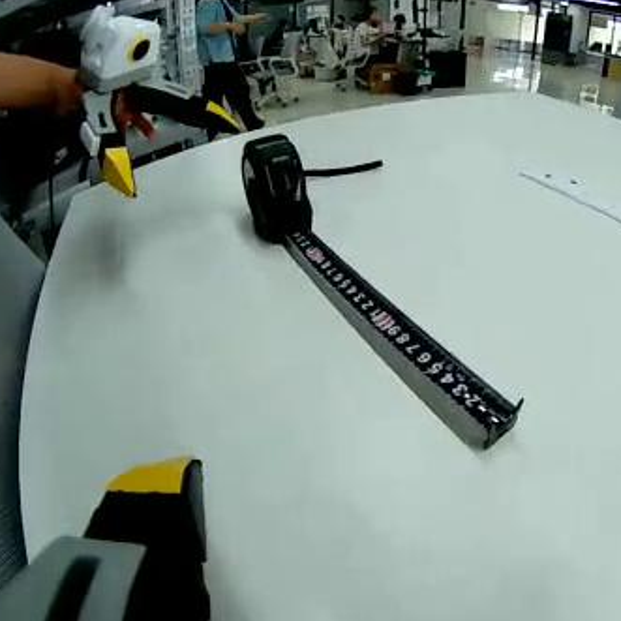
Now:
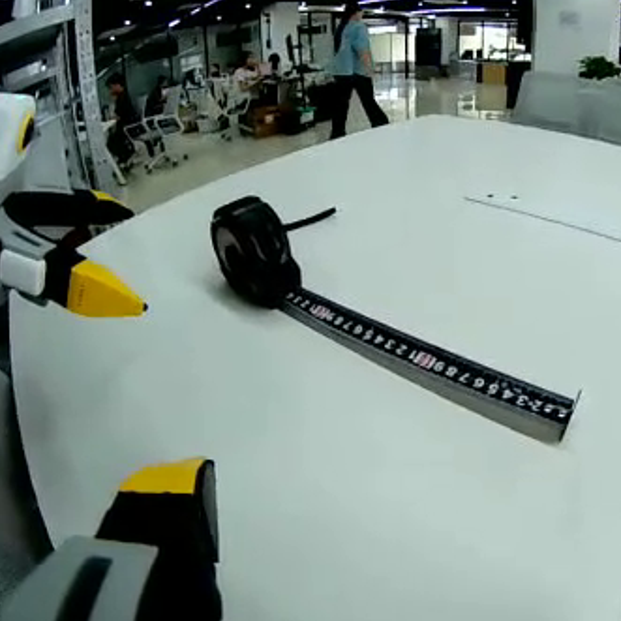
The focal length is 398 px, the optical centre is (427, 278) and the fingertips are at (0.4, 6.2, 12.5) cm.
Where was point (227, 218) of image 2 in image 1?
[252, 151]
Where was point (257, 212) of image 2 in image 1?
[277, 149]
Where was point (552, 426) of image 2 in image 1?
[478, 429]
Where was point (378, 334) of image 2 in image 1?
[353, 285]
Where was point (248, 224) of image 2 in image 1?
[265, 158]
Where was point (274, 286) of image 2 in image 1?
[282, 222]
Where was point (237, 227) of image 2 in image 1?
[256, 160]
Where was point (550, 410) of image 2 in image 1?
[484, 410]
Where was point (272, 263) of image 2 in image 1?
[282, 200]
